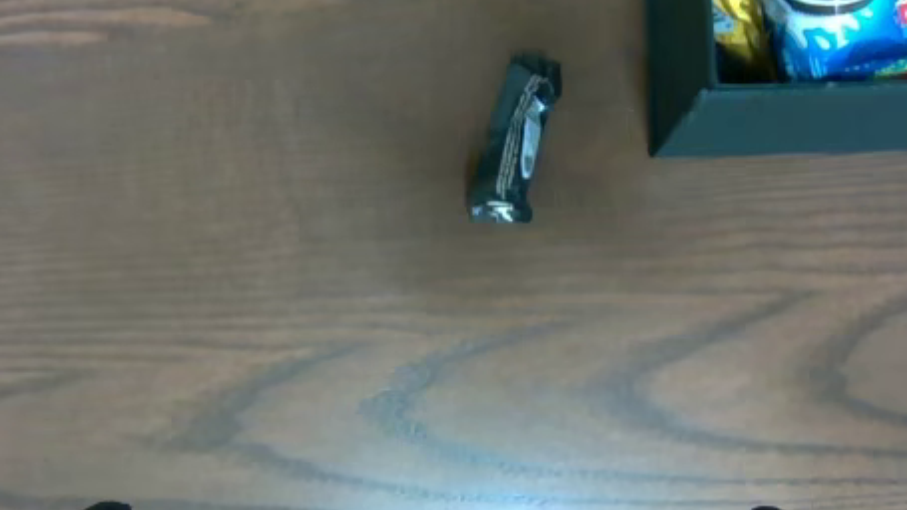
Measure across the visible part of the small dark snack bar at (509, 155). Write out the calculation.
True span ≈ 8.8 cm
Edge pixels: (494, 222), (533, 53)
Span in pixels = sqrt((533 - 494)^2 + (222 - 53)^2) = 173 px
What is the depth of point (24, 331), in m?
0.34
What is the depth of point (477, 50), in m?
0.33
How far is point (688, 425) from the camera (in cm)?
30.6
